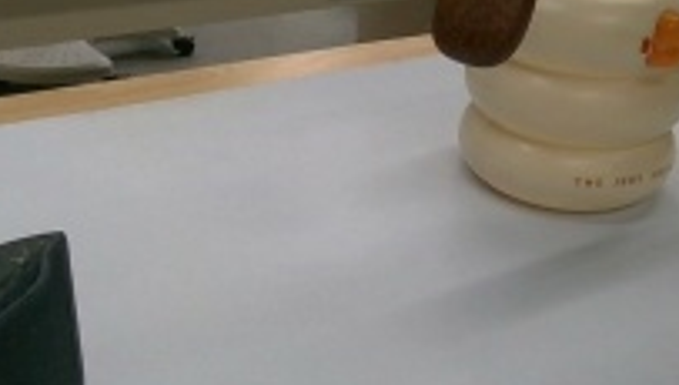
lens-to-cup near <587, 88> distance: 29.9 centimetres
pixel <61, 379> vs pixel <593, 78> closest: Pixel <61, 379>
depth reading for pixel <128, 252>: 30.4 centimetres
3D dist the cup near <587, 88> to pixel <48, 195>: 24.6 centimetres
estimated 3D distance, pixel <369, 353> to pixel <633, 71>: 15.4 centimetres
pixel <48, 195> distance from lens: 34.2 centimetres
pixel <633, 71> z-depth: 29.0 centimetres
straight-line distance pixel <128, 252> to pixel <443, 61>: 27.6 centimetres
